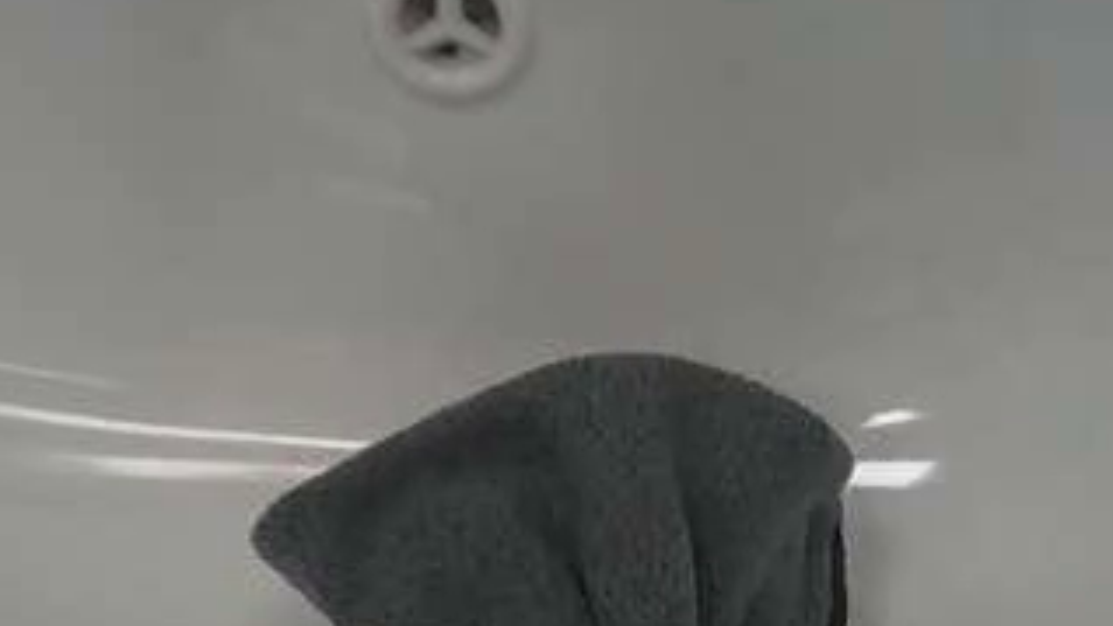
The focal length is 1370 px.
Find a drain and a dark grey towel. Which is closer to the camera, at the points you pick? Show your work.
Drain: pixel (449, 22), depth ≈ 22.4 cm
Dark grey towel: pixel (589, 557), depth ≈ 18.0 cm
Compare the depths: 18.0 < 22.4
Answer: dark grey towel
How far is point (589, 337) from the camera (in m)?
0.255
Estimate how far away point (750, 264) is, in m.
0.243
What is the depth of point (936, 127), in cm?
22.5
